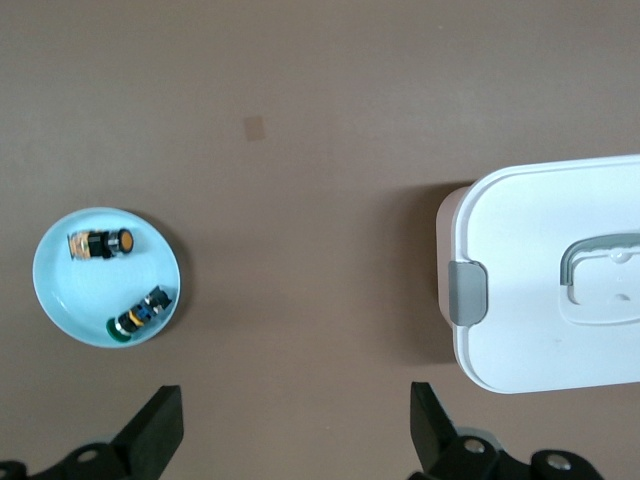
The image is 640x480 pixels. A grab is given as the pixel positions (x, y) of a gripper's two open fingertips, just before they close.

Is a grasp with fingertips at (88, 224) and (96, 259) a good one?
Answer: Yes

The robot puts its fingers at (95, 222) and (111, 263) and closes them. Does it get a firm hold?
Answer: Yes

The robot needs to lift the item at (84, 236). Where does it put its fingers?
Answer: [[102, 221], [108, 264]]

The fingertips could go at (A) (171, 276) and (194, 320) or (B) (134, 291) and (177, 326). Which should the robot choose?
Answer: B

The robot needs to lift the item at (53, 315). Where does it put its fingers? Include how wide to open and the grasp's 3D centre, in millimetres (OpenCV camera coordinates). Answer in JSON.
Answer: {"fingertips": [[125, 300], [153, 342]], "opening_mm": 67, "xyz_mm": [-246, 104, 515]}

